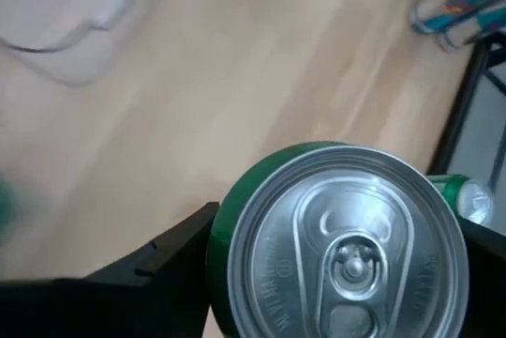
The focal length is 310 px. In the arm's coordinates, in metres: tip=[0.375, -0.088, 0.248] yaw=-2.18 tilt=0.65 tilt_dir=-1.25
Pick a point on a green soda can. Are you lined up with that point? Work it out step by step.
Green soda can: at (347, 253)
Where the gripper would land if lowered straight down: (319, 221)
Gap right in the picture ≈ -0.013 m, ignoring height (the point only appears right of the landing spot because of the viewpoint)
Gap up in the picture ≈ -0.007 m
Picture right, in the arm's axes = (cos(yaw), sin(yaw)) = (cos(-2.18), sin(-2.18)) = (-0.572, -0.820)
Picture up, in the arm's axes = (-sin(yaw), cos(yaw)) = (0.820, -0.572)
Move = gap right · picture right + gap up · picture up = -0.013 · (-0.572, -0.820) + (-0.007) · (0.820, -0.572) = (0.002, 0.015) m
New position = tip + move = (0.375, -0.088) + (0.002, 0.015) = (0.377, -0.073) m
Distance to move = √(0.002² + 0.015²) = 0.015 m
Lined up (within 0.02 m)? 0.015 < 0.02, so yes
